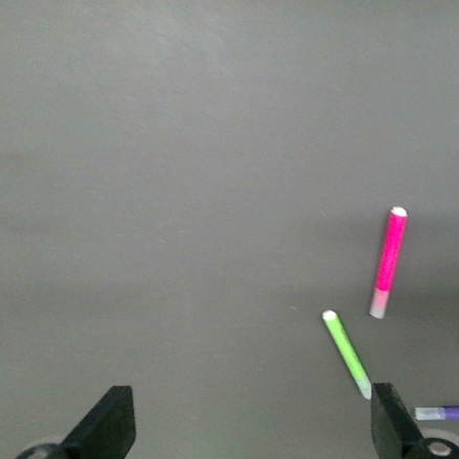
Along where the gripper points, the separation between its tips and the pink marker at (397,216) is 29.2 cm.
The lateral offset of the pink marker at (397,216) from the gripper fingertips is 13.9 cm right.
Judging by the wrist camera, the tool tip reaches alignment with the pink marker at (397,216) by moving up.
